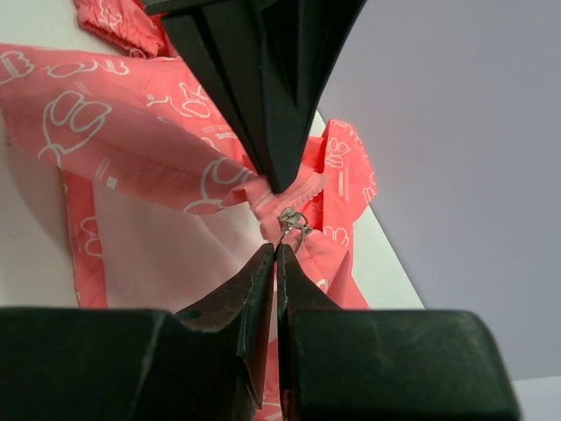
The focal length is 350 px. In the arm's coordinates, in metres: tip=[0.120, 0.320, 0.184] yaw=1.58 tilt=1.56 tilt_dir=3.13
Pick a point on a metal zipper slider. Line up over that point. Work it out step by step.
Metal zipper slider: at (292, 221)
Where the gripper would land: (105, 340)
Offset right in the image ≈ 0.006 m
Offset up in the image ≈ 0.017 m
Image right, in the arm's axes = (cos(yaw), sin(yaw)) = (cos(1.58), sin(1.58)) = (-0.009, 1.000)
Image up, in the arm's axes = (-sin(yaw), cos(yaw)) = (-1.000, -0.009)
Move = offset right × image right + offset up × image up = 0.006 × (-0.009, 1.000) + 0.017 × (-1.000, -0.009) = (-0.017, 0.006) m
New position = tip + move = (0.120, 0.320) + (-0.017, 0.006) = (0.103, 0.326) m
Length of the move = √((-0.017)² + 0.006²) = 0.018 m
Lined up already (within 0.02 m)? 0.018 < 0.02, so yes
